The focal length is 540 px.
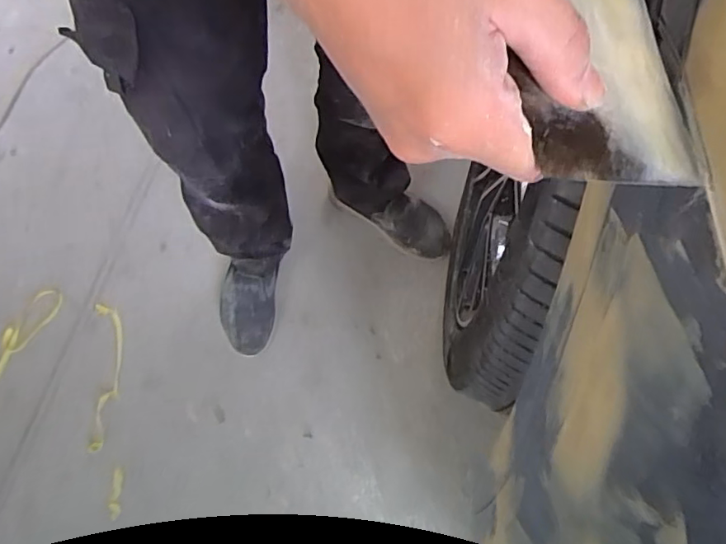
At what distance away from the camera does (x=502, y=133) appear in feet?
0.57

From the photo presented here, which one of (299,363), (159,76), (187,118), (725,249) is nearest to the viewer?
(725,249)

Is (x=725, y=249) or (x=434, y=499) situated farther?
(x=434, y=499)

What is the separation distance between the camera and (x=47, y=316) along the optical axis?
103.4 centimetres

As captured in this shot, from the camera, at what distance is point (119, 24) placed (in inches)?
18.60

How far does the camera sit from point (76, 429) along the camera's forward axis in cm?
95.0

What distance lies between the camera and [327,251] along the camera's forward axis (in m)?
1.08

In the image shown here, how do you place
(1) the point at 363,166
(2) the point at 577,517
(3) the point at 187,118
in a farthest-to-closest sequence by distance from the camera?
1. (1) the point at 363,166
2. (3) the point at 187,118
3. (2) the point at 577,517

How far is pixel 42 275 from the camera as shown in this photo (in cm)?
105.0

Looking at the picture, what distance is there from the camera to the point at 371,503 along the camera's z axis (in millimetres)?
921

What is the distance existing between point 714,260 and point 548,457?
16.2 cm

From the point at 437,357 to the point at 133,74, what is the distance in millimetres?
702

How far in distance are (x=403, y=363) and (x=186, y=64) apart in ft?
2.13

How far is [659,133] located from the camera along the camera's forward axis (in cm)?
21.0

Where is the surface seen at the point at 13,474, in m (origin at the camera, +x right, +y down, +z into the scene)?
(-0.595, 0.345, 0.926)

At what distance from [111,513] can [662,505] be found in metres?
0.93

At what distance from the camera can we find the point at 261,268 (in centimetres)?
95.3

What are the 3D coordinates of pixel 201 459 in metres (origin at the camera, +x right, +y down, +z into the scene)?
(-0.280, 0.326, 0.946)

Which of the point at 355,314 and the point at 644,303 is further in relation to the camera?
the point at 355,314

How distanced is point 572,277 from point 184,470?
32.44 inches

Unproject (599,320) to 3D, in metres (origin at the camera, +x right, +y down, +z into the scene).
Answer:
(0.118, 0.024, 0.273)

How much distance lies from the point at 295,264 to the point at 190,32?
579 millimetres

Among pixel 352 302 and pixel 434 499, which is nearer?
pixel 434 499
